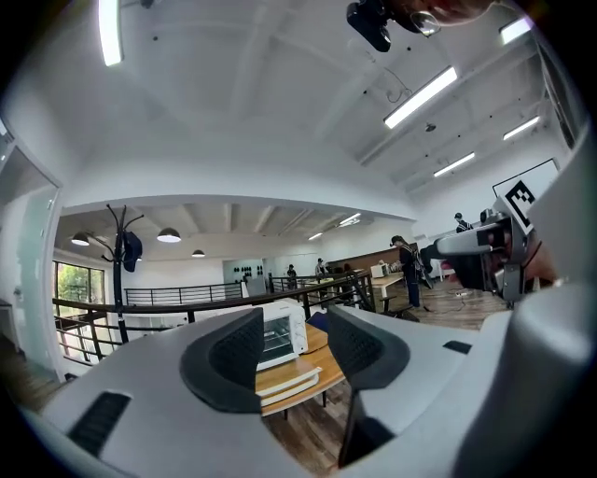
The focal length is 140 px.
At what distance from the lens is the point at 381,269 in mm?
2607

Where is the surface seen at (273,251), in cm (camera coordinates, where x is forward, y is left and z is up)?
(668.0, 102.8, -63.1)

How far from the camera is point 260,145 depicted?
190.9 cm

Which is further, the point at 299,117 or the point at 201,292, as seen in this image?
the point at 201,292

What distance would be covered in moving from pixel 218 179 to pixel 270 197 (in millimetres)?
672

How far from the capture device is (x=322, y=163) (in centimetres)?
234.8

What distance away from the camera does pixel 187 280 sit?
495.5 centimetres

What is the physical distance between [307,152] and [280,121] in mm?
766

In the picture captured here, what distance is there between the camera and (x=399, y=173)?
332.7 cm

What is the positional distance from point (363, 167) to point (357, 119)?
1.178 m

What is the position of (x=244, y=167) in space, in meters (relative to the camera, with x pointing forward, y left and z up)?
(1.682, 0.662, 0.936)

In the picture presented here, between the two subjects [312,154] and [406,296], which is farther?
[406,296]

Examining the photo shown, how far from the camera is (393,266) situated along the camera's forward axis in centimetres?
250.3

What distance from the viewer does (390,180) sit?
3.484 metres

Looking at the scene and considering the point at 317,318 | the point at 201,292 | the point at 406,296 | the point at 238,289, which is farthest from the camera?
the point at 238,289

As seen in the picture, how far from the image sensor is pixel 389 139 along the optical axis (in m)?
2.126

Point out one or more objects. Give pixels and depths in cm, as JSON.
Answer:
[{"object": "oven", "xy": [279, 335], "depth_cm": 71.4}]

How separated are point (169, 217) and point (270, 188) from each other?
172.75 inches
